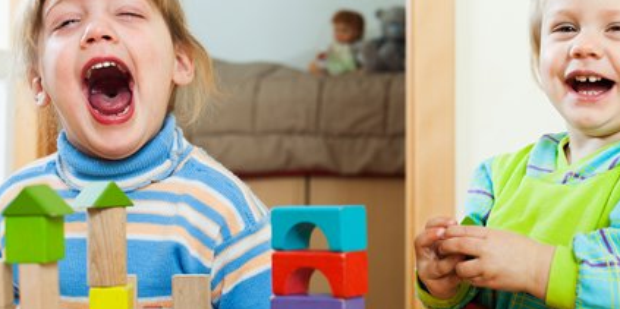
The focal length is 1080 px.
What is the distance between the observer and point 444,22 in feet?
6.45

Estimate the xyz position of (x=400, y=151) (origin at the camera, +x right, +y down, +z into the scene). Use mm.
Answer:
(240, -8, 2853)

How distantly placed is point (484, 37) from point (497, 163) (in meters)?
0.72

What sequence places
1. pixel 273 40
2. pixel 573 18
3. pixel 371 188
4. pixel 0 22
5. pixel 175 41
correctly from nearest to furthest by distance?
pixel 573 18 → pixel 175 41 → pixel 0 22 → pixel 371 188 → pixel 273 40

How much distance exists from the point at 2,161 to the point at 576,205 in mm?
1565

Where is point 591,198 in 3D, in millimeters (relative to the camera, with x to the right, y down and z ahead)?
(286, 45, 1092)

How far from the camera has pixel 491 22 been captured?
6.35 feet

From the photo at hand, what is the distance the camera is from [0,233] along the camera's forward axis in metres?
1.31

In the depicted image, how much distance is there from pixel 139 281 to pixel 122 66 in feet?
0.82

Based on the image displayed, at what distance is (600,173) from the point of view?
3.62ft

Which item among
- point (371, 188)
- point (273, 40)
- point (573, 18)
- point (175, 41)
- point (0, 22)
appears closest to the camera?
point (573, 18)

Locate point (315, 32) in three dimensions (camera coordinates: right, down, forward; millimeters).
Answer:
(23, -467, 4152)

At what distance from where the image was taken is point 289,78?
3.06 m

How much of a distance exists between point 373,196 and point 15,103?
1031 millimetres

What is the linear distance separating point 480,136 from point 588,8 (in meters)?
0.82

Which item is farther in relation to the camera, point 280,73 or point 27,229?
point 280,73

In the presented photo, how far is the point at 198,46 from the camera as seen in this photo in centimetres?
138

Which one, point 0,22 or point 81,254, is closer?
point 81,254

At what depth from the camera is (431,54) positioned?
197 centimetres

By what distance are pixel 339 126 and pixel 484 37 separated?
1.04 m

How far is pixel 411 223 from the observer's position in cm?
201

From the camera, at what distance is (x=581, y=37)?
1119 millimetres
